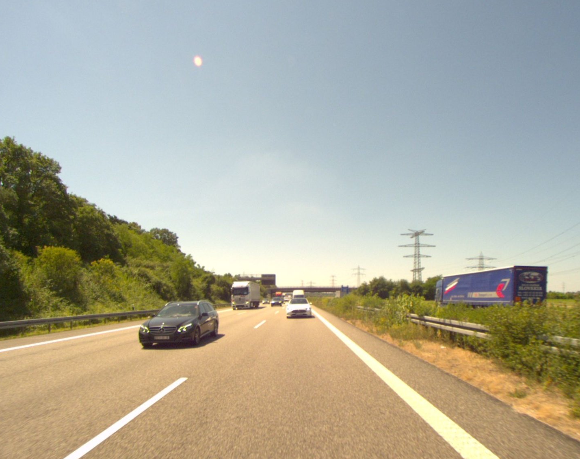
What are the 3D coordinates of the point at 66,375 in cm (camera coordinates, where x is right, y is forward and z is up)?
(-512, 806, -334)

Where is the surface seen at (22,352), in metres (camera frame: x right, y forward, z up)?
(-9.15, 12.26, -4.23)

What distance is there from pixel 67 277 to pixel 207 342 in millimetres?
23085

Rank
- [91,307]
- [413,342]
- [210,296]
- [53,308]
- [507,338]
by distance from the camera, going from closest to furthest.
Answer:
[507,338] → [413,342] → [53,308] → [91,307] → [210,296]

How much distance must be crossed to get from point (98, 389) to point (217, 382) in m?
2.21

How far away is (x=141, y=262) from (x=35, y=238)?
64.9 feet

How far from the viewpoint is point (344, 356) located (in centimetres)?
954

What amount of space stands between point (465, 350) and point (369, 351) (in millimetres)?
2580

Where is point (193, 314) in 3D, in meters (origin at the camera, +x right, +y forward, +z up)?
(-3.69, 13.82, -3.30)

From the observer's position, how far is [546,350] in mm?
5777

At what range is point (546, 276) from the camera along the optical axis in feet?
82.4

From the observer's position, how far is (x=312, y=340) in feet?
43.8

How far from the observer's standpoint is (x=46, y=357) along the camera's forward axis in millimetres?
10897

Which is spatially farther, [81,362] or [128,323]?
[128,323]

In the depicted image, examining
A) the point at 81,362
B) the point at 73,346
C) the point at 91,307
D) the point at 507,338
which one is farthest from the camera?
the point at 91,307

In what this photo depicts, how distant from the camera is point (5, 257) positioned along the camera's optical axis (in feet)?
70.9

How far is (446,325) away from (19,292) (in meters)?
27.4

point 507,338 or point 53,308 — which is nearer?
point 507,338

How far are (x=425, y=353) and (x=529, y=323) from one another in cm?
316

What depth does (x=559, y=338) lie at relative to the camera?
559 centimetres

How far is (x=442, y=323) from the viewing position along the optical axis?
10267 mm

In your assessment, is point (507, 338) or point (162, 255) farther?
point (162, 255)

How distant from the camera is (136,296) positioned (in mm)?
39498
